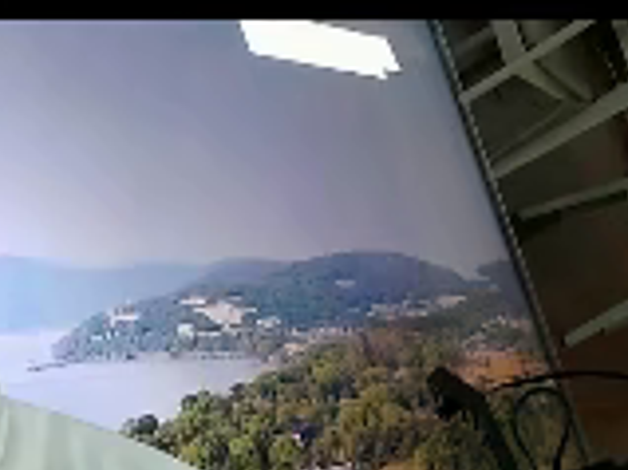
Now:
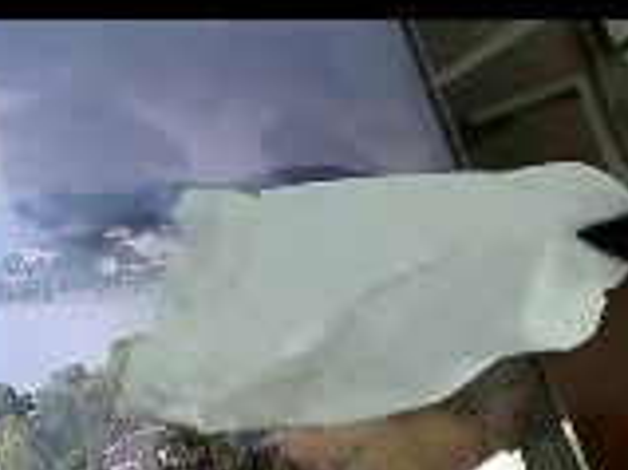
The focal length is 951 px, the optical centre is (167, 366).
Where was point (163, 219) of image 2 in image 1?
[235, 291]
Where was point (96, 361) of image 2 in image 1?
[169, 414]
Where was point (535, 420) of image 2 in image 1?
out of view
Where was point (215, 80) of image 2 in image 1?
[286, 165]
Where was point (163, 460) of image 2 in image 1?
out of view
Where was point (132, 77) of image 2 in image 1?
[211, 157]
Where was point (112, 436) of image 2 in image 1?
out of view
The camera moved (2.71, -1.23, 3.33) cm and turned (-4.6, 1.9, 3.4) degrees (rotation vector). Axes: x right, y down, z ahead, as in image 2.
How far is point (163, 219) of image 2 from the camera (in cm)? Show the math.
In image 1: (235, 291)
Lens distortion: small
Corrected for the turn = (235, 291) rotated by (4.6, -1.9, -3.4) degrees = (197, 211)
Parallax in x = 197 - 163 = 34 px
Pixels from centre = 197 - 167 = 30 px
Depth = (focal length * move right - pixels from centre * move ahead) / parallax = (951 * 2.71 - 30 * 3.33) / 34 = (2577.21 - 99.9) / 34 = 2477.31 / 34 = 72.9 cm
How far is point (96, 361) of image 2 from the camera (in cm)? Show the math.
In image 1: (169, 414)
Lens distortion: small
Corrected for the turn = (169, 414) rotated by (4.6, -1.9, -3.4) degrees = (138, 338)
Parallax in x = 138 - 96 = 42 px
Pixels from centre = 138 - 167 = -29 px
Depth = (focal length * move right - pixels from centre * move ahead) / parallax = (951 * 2.71 - (-29) * 3.33) / 42 = (2577.21 - (-96.57)) / 42 = 2673.78 / 42 = 63.7 cm
